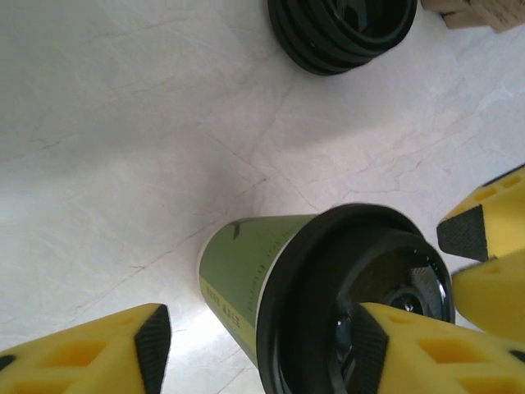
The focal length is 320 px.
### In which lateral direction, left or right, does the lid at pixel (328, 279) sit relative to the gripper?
Right

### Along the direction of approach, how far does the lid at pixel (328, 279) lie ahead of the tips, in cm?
0.9 centimeters

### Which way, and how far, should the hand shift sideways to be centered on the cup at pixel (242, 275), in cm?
0.7 centimeters left

